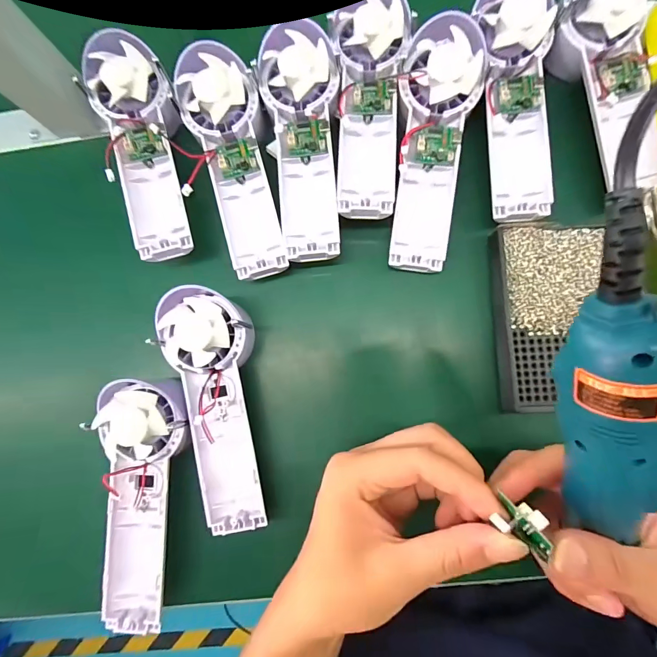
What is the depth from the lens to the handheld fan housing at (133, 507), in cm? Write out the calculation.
Opposite edges: (133, 378), (133, 634)
True size across the line of sight ≈ 18.0 cm
Size in pixels = 634 − 378 = 256 px
Focal length ≈ 360 px
Distance = focal length × true size / size in pixels = 360 × 18.0 / 256 = 25.3 cm
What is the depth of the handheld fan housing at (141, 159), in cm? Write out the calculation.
Opposite edges: (108, 28), (180, 257)
True size across the line of sight ≈ 18.6 cm
Size in pixels = √((180 − 108)² + (257 − 28)²) = 240 px
Distance = focal length × true size / size in pixels = 360 × 18.6 / 240 = 27.9 cm
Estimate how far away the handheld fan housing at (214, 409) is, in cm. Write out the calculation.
Opposite edges: (189, 284), (257, 529)
True size across the line of sight ≈ 18.7 cm
Size in pixels = √((257 − 189)² + (529 − 284)²) = 254 px
Distance = focal length × true size / size in pixels = 360 × 18.7 / 254 = 26.5 cm
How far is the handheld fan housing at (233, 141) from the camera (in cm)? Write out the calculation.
Opposite edges: (202, 39), (272, 275)
True size across the line of sight ≈ 19.1 cm
Size in pixels = √((272 − 202)² + (275 − 39)²) = 246 px
Distance = focal length × true size / size in pixels = 360 × 19.1 / 246 = 28.0 cm
